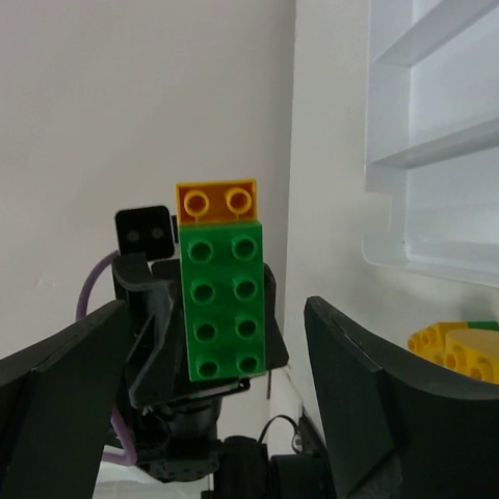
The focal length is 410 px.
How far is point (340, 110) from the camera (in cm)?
47.4
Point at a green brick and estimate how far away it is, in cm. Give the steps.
Position in the image: (220, 254)
Edge pixels: (219, 223), (228, 377)
Size in the image = √((228 − 219)² + (377 − 223)²) = 154 px
Physical size ≈ 5.5 cm
Distance from the camera = focal length × physical size ÷ size in the image = 410 × 5.5 ÷ 154 = 14.6 cm
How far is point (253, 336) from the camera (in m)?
0.141
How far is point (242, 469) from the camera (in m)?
0.461
